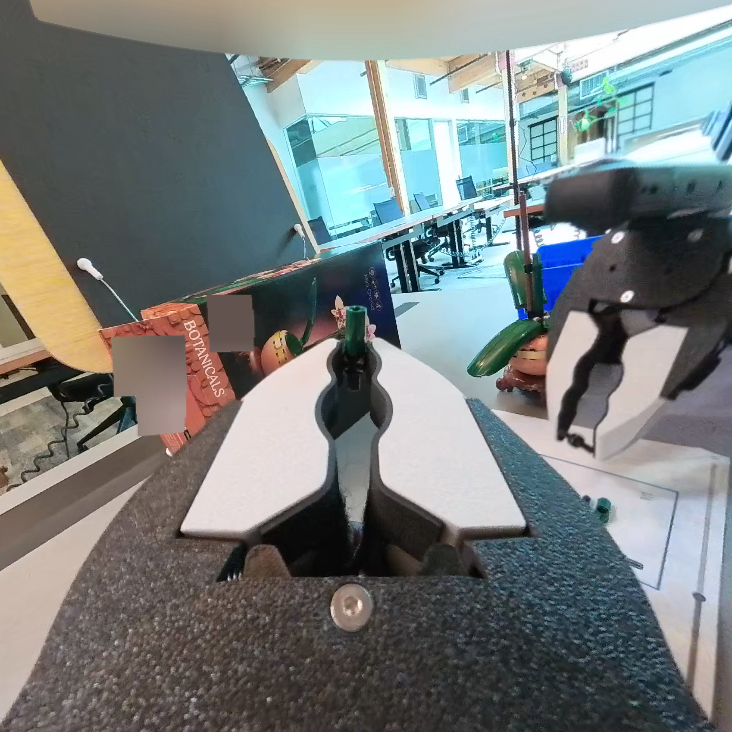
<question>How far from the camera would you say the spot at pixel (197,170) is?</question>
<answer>39.0 centimeters</answer>
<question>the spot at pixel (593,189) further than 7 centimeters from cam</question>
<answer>yes</answer>
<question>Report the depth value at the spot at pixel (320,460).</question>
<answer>7.7 centimeters</answer>
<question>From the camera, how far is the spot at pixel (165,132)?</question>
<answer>37.2 centimeters</answer>
